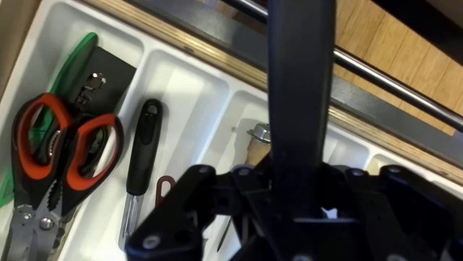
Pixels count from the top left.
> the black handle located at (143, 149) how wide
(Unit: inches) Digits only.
1.0
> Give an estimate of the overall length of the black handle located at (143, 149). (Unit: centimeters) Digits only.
11.5
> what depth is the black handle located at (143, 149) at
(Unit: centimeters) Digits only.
30.6
